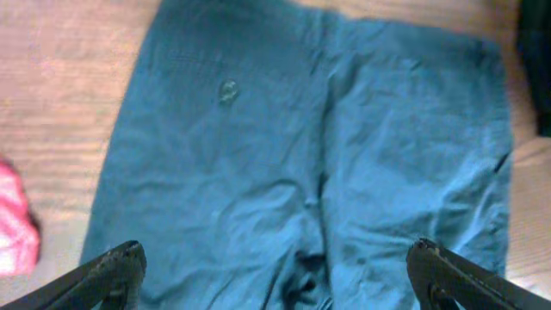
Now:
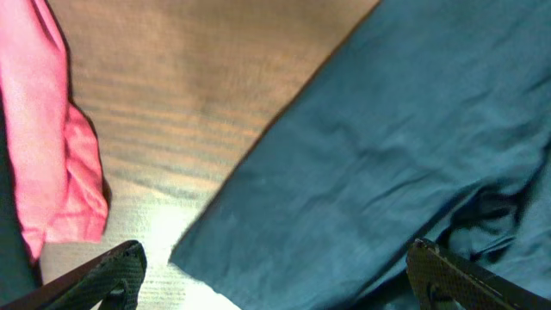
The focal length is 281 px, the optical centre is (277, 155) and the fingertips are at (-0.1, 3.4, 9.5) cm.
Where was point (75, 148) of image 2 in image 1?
out of view
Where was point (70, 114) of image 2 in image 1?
out of view
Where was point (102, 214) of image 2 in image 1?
[33, 242]
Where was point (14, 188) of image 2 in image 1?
out of view
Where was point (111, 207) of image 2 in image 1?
[42, 234]
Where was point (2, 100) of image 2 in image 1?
out of view
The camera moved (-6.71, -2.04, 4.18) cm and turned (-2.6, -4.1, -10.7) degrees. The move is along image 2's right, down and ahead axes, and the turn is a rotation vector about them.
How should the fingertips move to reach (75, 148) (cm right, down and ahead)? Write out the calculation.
Match in image 1: out of view, so can't triangulate
Depth by eye ≈ 20.2 cm
Right of the camera ≈ -14.8 cm
Down from the camera ≈ -0.5 cm
From the fingertips = (right, down, depth) - fingertips = (-14.8, -0.5, 20.2) - (-0.1, 3.4, 9.5) = (-14.7, -3.9, 10.7) cm
Would closing now pinch that exact spot? no
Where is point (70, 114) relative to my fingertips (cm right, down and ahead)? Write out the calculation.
Match in image 1: out of view, so can't triangulate
Depth by eye ≈ 20.2 cm
Right of the camera ≈ -15.2 cm
Down from the camera ≈ -3.0 cm
From the fingertips = (right, down, depth) - fingertips = (-15.2, -3.0, 20.2) - (-0.1, 3.4, 9.5) = (-15.1, -6.4, 10.7) cm
Would closing now pinch that exact spot? no
